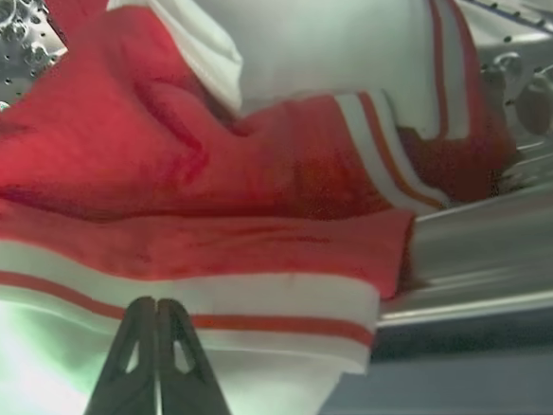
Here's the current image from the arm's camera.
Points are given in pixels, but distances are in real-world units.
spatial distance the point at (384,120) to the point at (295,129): 3 centimeters.
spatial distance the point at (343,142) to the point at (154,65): 6 centimeters.
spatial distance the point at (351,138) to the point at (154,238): 6 centimeters.
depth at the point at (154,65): 13 centimeters.
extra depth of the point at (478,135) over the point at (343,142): 4 centimeters.
